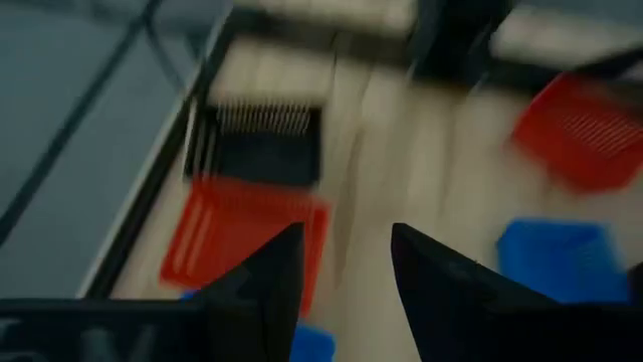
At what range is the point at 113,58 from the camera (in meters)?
1.625

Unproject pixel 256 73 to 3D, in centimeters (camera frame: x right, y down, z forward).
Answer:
(-11.0, -18.1, 53.2)

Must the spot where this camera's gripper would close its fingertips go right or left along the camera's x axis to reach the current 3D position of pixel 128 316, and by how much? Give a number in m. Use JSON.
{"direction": "left", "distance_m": 0.031}

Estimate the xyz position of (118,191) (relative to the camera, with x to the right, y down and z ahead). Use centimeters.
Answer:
(-85.9, 3.0, 134.8)

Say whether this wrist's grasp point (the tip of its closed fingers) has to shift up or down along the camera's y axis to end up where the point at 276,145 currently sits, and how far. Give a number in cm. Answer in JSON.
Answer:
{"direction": "up", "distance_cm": 7.2}

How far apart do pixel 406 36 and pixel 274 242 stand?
21.66 inches

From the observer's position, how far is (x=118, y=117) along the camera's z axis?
1492 millimetres

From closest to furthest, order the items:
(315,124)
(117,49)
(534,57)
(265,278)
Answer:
1. (265,278)
2. (315,124)
3. (534,57)
4. (117,49)

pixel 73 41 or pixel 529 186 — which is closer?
pixel 529 186

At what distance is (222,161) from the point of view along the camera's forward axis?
0.429 metres

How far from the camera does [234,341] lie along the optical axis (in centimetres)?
4.3

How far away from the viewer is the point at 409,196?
440 millimetres

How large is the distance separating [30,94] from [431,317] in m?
2.102

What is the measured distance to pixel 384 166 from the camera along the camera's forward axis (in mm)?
461

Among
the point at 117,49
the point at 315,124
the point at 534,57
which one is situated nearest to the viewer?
the point at 315,124

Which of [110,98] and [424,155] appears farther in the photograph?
[110,98]

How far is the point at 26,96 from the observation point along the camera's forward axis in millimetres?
1539

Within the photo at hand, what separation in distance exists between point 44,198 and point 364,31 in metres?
1.497

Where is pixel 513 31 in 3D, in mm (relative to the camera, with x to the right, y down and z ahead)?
(332, -267, 563)

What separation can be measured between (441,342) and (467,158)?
17.43 inches

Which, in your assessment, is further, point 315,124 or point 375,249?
point 315,124

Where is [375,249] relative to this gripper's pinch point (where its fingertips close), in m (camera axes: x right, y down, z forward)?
(0.054, 0.063, 0.298)

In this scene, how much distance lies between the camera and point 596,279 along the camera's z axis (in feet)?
1.216

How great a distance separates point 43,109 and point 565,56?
1982 mm

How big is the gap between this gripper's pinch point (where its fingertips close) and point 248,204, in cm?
28.4

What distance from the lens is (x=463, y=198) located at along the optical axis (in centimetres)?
44.3

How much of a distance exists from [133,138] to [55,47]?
0.745 m
